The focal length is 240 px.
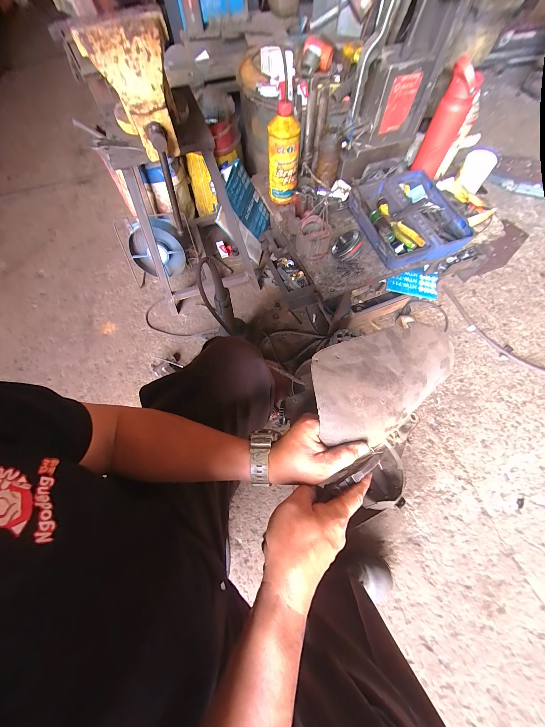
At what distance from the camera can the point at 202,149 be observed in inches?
23.43

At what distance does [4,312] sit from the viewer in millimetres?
1024

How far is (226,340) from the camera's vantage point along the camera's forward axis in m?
0.428

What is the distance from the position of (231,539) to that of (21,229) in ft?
5.797

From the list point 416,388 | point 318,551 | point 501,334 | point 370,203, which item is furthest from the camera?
point 501,334

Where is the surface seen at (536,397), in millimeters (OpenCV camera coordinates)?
(901, 117, 829)

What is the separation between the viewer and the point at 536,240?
44.53 inches

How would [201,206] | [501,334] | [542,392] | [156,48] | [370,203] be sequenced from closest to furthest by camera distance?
[156,48], [370,203], [542,392], [501,334], [201,206]

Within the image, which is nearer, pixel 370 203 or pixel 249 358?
pixel 249 358

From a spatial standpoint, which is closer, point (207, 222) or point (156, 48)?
point (156, 48)

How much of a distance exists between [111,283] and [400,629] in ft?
4.896

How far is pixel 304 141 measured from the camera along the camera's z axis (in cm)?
77.1

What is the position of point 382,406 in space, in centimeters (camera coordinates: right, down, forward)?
(14.0, 5.5, 30.8)

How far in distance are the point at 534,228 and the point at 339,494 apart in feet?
5.490

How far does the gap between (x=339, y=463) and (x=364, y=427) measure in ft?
0.176

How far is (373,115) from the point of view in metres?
0.701

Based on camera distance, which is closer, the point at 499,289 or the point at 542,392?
the point at 542,392

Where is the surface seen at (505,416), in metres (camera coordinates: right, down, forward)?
(0.771, 0.174, 0.803)

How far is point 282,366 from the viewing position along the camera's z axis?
875 millimetres

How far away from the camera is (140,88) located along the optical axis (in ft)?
1.376

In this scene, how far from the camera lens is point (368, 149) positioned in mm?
747

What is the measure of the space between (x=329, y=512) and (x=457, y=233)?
2.610 feet

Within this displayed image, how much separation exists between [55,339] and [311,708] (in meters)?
1.211
